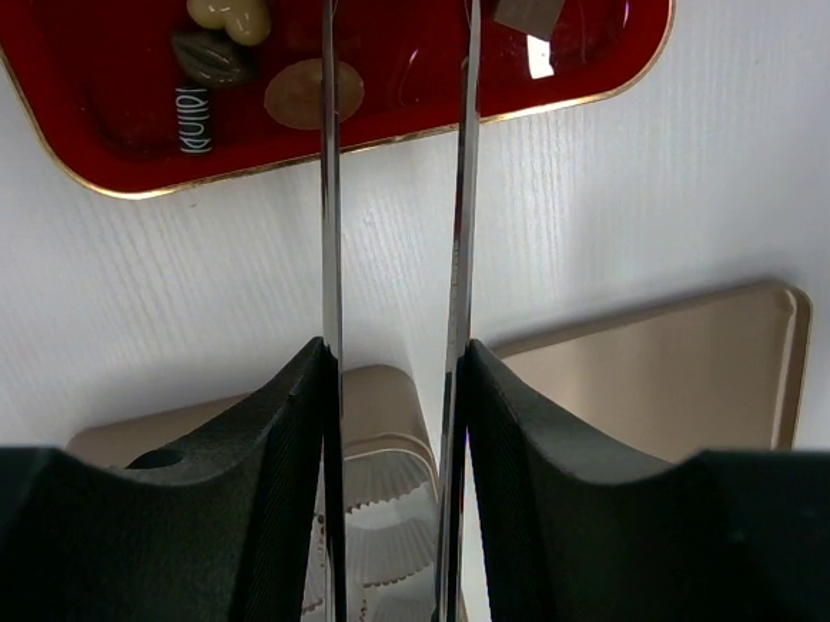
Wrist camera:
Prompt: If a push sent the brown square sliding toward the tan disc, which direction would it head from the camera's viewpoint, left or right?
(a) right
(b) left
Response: b

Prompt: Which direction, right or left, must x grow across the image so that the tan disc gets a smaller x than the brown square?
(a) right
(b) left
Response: a

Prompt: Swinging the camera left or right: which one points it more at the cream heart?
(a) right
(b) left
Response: b

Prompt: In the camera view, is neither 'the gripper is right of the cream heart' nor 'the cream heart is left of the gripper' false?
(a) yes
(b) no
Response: a

